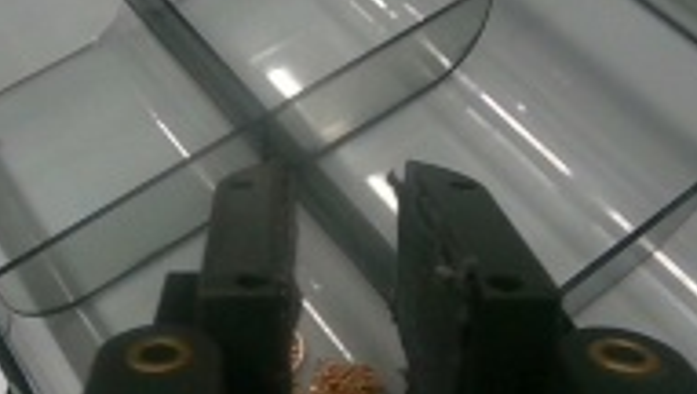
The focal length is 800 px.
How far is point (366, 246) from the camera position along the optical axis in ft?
0.535

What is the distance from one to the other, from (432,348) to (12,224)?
111mm

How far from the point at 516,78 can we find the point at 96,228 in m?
0.099

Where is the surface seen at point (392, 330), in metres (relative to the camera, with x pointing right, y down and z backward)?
(0.008, 0.026, -0.154)

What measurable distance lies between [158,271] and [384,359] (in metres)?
0.048

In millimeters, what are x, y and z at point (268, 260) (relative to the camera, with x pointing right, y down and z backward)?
(-9, 7, -82)

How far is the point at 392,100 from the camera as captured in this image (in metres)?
0.180

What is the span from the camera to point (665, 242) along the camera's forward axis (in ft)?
0.533

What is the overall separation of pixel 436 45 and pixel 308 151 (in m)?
0.035

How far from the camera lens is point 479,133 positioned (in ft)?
0.591

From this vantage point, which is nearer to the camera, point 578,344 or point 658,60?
point 578,344

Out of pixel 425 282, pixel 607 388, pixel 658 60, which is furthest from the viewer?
pixel 658 60

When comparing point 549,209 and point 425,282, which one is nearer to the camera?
point 425,282

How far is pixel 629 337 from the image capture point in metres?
0.075

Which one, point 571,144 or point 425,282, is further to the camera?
point 571,144

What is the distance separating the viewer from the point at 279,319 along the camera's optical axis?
0.077 metres

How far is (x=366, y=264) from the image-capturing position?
161 mm

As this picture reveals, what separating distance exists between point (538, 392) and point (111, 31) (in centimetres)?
14.9

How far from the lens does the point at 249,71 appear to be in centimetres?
18.7

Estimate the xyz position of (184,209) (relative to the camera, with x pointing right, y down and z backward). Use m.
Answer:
(-0.033, 0.003, -0.154)

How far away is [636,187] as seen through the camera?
0.169 meters

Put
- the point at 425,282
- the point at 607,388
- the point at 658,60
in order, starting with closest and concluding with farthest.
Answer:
the point at 607,388
the point at 425,282
the point at 658,60

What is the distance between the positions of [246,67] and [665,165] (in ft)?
0.306
